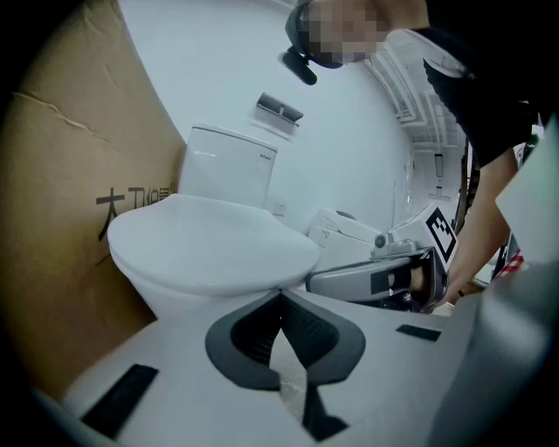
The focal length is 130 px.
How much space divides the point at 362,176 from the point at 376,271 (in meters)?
1.457

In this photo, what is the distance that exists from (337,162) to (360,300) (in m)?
1.158

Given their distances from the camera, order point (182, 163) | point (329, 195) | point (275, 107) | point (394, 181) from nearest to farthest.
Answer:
point (182, 163), point (275, 107), point (329, 195), point (394, 181)

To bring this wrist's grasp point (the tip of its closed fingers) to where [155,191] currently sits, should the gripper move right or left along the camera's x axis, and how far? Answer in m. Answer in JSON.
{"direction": "left", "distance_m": 0.345}

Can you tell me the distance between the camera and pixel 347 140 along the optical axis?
3.266 ft

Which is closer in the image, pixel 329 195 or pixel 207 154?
pixel 207 154

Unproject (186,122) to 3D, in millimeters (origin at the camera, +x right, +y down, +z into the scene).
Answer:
(-479, -535, 516)

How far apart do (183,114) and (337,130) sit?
44.00 inches

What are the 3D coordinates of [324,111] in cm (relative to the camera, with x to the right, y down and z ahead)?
(37.8, -89.4, 83.2)

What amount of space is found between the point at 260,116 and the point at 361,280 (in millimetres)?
919

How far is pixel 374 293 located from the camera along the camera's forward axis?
3.57 inches

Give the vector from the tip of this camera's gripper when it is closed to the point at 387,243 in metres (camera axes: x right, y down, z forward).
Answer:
(0.138, -0.027, 0.034)

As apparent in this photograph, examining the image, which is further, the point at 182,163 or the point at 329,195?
the point at 329,195

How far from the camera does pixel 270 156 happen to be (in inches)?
20.31

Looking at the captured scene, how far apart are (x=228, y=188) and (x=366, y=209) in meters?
1.477

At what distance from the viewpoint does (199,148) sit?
0.401m

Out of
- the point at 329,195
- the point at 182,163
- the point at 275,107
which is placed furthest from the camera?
the point at 329,195

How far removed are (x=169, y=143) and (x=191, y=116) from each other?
437 millimetres

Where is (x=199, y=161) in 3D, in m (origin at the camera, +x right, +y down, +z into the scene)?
(-0.279, -0.222, 0.412)

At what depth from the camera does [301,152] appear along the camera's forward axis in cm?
84.1

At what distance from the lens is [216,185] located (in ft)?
1.492

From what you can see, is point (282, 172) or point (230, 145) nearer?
point (230, 145)

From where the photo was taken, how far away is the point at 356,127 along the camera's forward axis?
101.4cm

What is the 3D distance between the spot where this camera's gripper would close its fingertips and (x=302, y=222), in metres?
0.889

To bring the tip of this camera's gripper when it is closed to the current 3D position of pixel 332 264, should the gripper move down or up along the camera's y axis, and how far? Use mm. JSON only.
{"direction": "down", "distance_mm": 180}

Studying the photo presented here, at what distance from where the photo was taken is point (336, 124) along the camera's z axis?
90.9 cm

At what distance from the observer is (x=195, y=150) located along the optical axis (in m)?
0.396
